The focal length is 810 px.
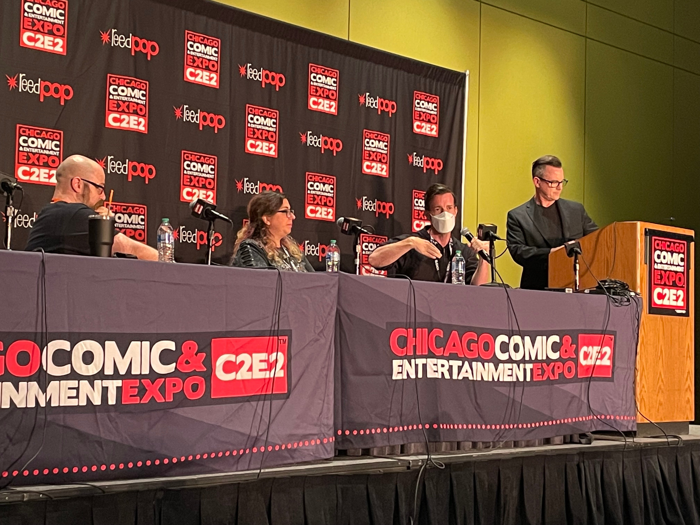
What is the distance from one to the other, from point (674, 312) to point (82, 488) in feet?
9.59

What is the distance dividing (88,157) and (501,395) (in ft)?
7.58

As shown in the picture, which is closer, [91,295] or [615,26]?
[91,295]

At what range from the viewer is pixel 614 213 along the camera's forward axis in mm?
6797

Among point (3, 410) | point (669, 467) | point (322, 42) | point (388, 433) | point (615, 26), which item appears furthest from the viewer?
point (615, 26)

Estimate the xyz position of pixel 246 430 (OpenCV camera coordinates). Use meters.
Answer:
(-0.32, 0.52, 2.53)

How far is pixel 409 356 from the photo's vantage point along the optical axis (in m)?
2.92

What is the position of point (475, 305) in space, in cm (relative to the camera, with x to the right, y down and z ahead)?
(49, 17, 313)

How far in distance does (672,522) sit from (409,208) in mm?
2554

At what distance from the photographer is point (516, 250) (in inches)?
175

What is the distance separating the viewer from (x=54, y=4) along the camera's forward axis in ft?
12.9

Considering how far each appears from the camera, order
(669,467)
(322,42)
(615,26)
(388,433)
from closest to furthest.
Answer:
(388,433), (669,467), (322,42), (615,26)

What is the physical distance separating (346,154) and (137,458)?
3106mm

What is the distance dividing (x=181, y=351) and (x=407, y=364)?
88 centimetres

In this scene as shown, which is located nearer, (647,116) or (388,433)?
(388,433)

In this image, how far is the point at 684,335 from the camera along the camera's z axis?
3.96m

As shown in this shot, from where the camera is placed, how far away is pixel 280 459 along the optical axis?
260 cm

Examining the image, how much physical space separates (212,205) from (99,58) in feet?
4.16

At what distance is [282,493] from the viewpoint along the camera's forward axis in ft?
8.50

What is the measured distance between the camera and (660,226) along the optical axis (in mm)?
3889

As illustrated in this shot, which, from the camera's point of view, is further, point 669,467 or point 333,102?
point 333,102

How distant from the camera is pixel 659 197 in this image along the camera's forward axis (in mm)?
7137

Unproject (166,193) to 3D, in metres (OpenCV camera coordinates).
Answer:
(-0.97, -0.37, 4.27)
